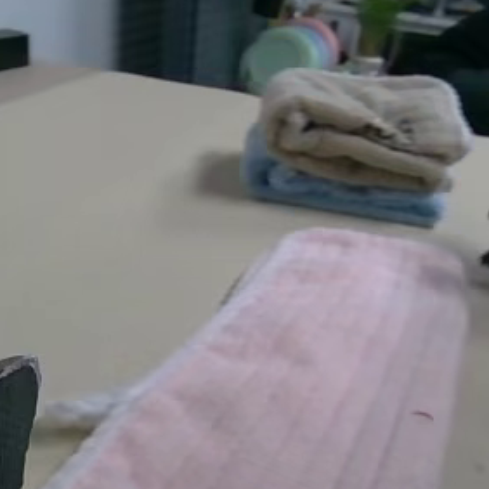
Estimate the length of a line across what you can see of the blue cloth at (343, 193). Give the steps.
Physical size: about 15.0 cm
Edges: (243, 157), (432, 226)
Size in pixels = sqrt((432 - 243)^2 + (226 - 157)^2) = 201 px
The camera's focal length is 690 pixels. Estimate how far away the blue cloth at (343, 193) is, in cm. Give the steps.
Distance = focal length * physical size / size in pixels = 690 * 15.0 / 201 = 51.5 cm
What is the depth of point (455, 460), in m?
0.267
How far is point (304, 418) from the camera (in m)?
0.278
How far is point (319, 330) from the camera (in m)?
0.340
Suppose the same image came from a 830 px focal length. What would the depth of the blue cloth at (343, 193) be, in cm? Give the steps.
Distance = focal length * physical size / size in pixels = 830 * 15.0 / 201 = 61.9 cm
